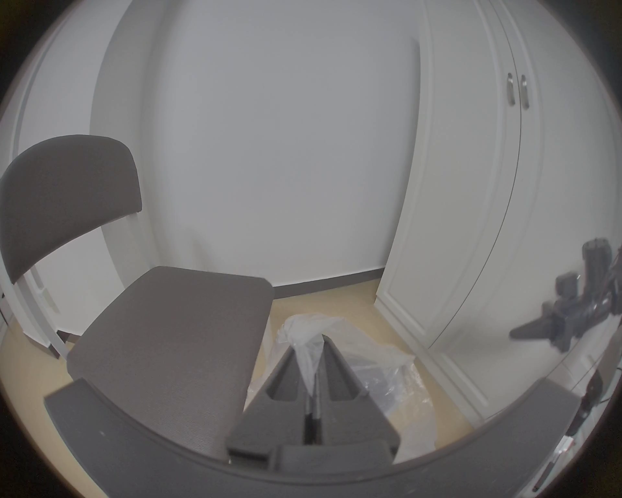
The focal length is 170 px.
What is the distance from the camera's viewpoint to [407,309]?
2.194 feet

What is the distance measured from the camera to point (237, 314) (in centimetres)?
27.8

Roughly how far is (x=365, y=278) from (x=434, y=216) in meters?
0.66

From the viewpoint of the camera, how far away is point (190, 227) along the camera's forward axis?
0.60 m

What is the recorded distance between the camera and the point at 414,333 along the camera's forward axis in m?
0.62

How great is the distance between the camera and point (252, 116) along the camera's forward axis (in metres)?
0.49

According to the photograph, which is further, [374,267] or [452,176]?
[374,267]

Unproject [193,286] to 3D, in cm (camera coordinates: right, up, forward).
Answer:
(-26.3, -8.3, 32.2)

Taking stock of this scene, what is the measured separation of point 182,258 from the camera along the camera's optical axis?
63.5 centimetres

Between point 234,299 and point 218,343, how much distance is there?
4.02 inches

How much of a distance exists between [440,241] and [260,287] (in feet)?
2.01

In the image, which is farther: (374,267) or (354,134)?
(374,267)

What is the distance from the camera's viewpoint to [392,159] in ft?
2.48

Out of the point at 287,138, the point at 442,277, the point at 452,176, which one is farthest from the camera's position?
the point at 287,138

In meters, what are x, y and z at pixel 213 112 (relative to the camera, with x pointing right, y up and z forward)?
(-0.346, 0.489, 0.438)

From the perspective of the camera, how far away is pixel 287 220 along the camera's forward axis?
0.74m

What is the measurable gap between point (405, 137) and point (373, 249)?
26.55 inches

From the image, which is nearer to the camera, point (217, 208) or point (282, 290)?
point (217, 208)

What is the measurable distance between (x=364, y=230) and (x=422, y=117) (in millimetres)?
620

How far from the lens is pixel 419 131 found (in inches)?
19.71

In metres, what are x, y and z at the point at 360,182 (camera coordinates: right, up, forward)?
(0.240, 0.329, 0.763)

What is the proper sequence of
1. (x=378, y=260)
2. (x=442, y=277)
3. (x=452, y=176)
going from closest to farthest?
(x=452, y=176), (x=442, y=277), (x=378, y=260)

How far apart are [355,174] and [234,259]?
2.259ft
